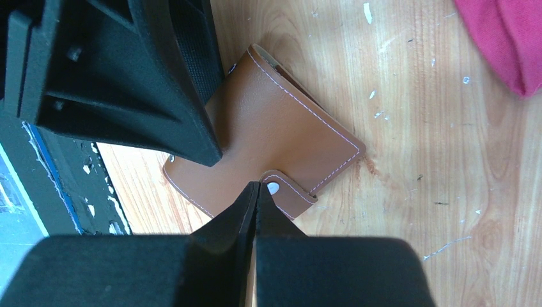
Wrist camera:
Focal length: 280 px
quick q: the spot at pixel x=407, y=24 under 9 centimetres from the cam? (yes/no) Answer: No
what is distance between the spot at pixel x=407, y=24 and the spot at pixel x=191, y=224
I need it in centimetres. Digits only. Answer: 19.3
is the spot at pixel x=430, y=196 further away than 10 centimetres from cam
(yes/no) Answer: Yes
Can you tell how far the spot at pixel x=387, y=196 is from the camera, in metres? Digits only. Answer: 0.156
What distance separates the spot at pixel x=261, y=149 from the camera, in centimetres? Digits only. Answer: 14.9
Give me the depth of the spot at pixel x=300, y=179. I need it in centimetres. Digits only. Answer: 15.4
